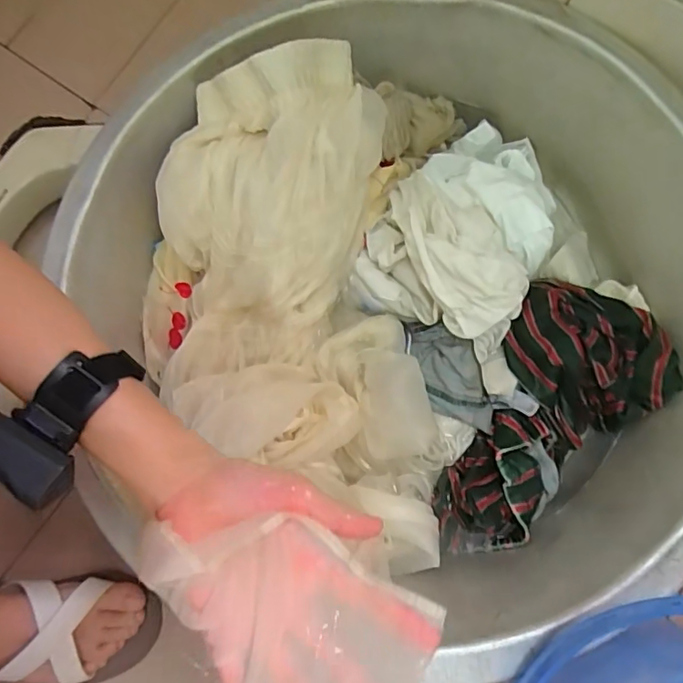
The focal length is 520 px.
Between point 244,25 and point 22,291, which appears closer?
point 22,291

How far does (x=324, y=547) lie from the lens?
317mm

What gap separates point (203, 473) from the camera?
1.083 feet

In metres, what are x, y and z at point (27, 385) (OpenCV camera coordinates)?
(-0.200, 0.028, 0.329)

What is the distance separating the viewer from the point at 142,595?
536 millimetres

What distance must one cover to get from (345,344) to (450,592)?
0.257 meters

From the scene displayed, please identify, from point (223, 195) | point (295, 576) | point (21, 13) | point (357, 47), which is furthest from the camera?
point (21, 13)

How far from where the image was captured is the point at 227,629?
11.88 inches

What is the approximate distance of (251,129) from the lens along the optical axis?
50.8 centimetres

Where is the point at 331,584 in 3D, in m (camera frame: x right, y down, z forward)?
(-0.006, 0.145, 0.312)

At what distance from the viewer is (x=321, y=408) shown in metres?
0.522

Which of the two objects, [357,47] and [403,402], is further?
[357,47]

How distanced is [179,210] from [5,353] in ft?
0.768

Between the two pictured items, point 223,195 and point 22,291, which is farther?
point 223,195

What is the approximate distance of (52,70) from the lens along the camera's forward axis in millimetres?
707

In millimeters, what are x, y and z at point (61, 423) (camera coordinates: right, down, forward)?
(-176, 51, 324)

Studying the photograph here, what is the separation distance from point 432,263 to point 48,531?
1.663ft

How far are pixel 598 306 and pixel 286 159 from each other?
1.155ft

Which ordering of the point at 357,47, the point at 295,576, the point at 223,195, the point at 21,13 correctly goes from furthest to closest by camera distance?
the point at 21,13
the point at 357,47
the point at 223,195
the point at 295,576

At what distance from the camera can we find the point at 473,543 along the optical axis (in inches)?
20.51

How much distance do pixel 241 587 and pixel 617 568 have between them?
11.95 inches

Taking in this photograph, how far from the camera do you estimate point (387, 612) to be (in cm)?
30.6

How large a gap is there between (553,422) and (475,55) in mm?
402
